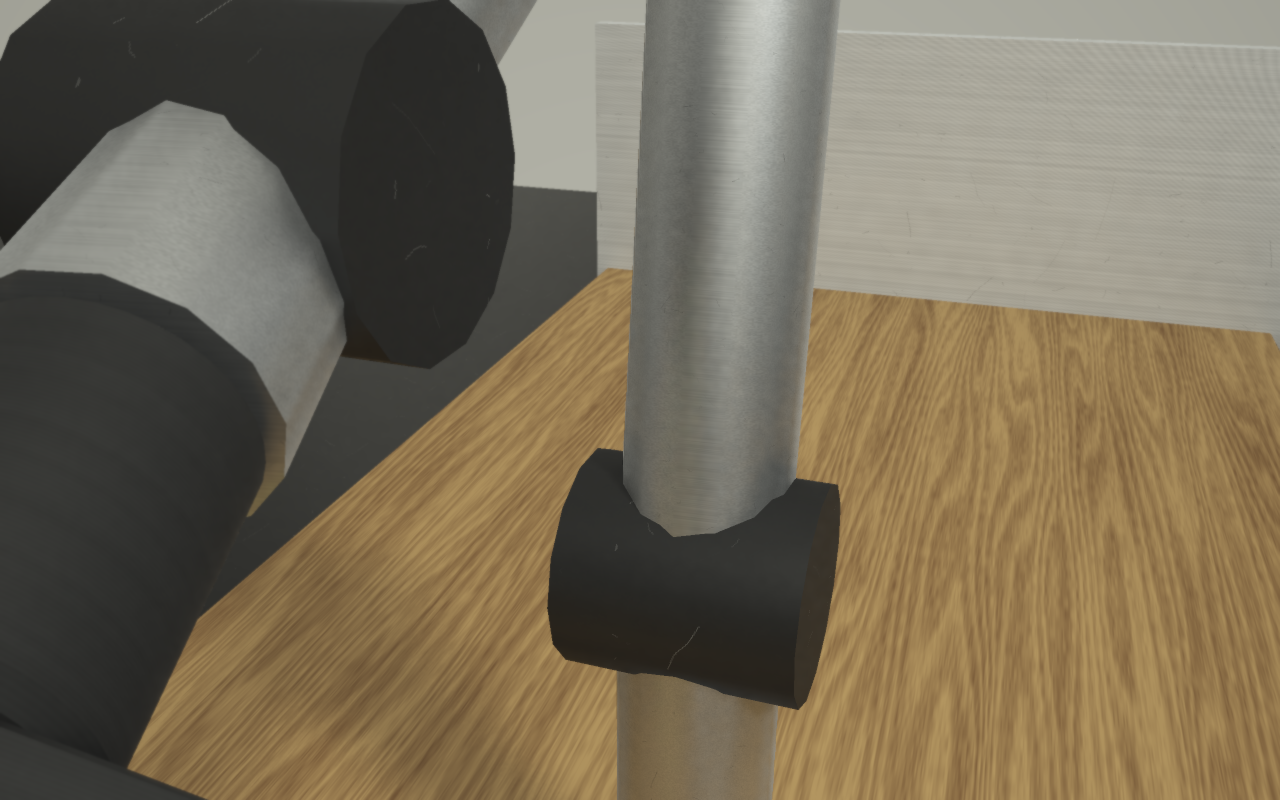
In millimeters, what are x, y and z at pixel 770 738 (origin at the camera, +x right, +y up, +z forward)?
(41, -105, 364)

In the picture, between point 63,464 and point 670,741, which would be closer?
point 63,464

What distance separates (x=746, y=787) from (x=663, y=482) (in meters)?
0.106

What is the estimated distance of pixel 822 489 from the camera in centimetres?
33.4

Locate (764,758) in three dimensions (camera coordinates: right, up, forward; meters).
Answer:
(0.039, -0.111, 0.364)

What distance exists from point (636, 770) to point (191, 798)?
0.829ft

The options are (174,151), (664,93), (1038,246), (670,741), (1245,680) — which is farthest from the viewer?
(1038,246)

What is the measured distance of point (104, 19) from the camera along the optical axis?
20.7 cm

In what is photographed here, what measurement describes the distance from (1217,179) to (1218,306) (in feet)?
0.393

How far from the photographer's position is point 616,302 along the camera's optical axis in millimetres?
1160

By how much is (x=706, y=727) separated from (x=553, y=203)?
4156 millimetres

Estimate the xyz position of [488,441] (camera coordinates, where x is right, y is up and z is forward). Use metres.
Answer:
(-0.112, -0.031, 0.866)

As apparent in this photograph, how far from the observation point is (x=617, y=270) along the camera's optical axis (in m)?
1.258

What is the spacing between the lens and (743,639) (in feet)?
1.044

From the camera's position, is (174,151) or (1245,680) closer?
(174,151)

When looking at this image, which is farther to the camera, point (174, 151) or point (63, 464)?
point (174, 151)

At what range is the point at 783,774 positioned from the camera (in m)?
0.541

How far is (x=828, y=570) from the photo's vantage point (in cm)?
35.7

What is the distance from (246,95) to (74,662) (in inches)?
3.96

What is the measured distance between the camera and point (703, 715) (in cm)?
34.4

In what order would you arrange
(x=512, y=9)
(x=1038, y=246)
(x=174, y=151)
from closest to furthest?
1. (x=174, y=151)
2. (x=512, y=9)
3. (x=1038, y=246)

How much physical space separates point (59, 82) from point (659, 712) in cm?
23.3

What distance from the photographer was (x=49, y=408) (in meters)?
0.140
